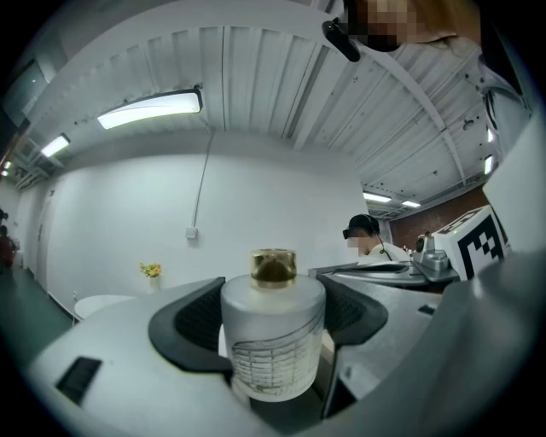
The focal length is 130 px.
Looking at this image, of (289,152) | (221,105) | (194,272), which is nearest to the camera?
(194,272)

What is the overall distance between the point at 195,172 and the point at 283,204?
933 mm

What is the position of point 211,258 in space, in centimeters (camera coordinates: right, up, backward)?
(-50.3, -32.8, -95.2)

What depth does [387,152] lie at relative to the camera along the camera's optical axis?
1.640m

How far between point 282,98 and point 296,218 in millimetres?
1262

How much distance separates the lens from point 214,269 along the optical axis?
3.061 feet

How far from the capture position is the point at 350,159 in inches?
69.49

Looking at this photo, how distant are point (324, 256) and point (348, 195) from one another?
2.844ft

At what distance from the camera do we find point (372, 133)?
54.12 inches

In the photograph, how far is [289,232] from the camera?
1.168m

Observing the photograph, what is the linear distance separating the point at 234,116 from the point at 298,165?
3.103 ft

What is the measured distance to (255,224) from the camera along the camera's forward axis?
43.99 inches

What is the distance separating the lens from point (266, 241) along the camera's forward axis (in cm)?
109.3

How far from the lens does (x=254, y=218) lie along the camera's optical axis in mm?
1131

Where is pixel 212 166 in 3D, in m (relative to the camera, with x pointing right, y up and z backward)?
(-0.619, 0.525, -1.192)

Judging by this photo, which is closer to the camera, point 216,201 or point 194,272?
point 194,272

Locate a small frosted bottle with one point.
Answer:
(273, 342)

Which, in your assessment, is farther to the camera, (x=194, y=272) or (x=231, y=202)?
(x=231, y=202)
